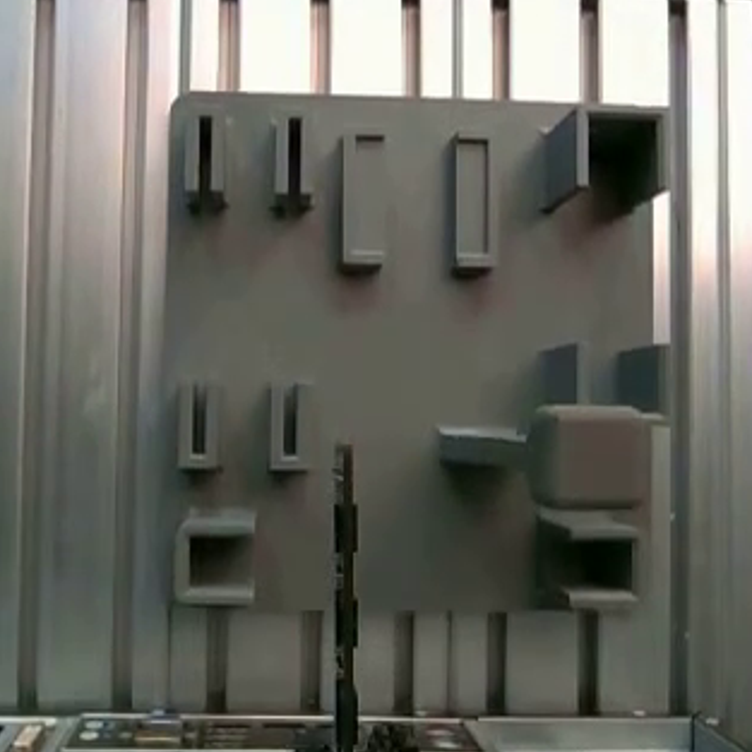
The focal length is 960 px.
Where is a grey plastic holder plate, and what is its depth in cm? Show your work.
Pixel: (378, 277)
Edge pixels: (401, 608), (417, 102)
Span in the image = sqrt((417 - 401)^2 + (608 - 102)^2) = 506 px
Physical span: about 21.5 cm
Distance from the camera = focal length * physical span / span in the image = 960 * 21.5 / 506 = 40.8 cm
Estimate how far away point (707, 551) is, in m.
0.409
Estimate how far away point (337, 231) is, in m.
0.403
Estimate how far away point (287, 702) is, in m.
0.400
